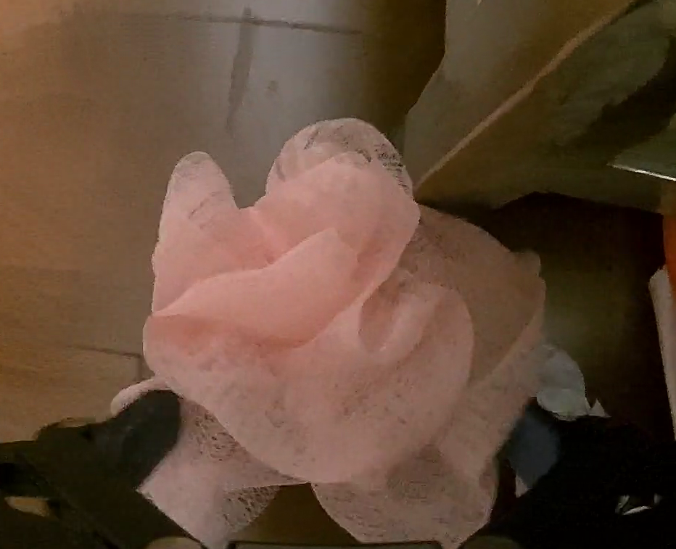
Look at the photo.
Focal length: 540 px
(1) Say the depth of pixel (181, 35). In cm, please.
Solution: Approximately 21.4 centimetres.
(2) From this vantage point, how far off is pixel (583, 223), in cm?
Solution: It's about 21.8 centimetres away.
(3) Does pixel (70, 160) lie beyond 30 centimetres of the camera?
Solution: No.
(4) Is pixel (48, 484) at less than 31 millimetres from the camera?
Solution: No.
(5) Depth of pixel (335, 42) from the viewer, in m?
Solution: That's 0.215 metres.
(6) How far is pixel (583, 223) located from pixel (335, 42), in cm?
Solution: My estimate is 13.1 centimetres.
